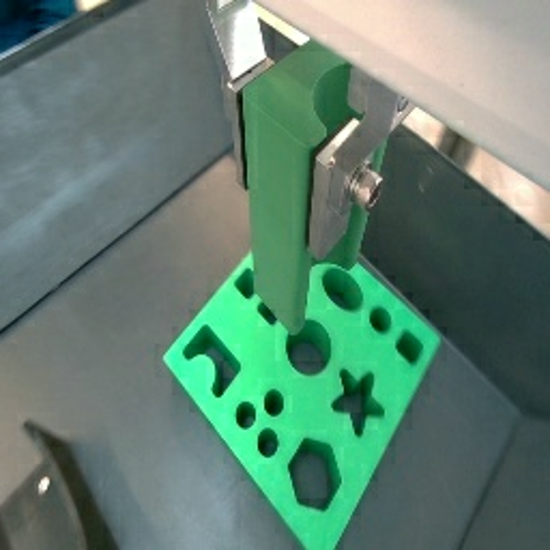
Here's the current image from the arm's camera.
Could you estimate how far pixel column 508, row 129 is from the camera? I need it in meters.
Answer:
0.061 meters
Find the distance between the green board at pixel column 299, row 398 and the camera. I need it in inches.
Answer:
14.2 inches
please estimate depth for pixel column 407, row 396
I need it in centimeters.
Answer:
36.3 centimeters
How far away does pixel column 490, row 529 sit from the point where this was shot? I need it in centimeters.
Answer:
35.3 centimeters
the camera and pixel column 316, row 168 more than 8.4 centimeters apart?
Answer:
yes
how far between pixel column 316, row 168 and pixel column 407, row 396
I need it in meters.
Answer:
0.312 meters
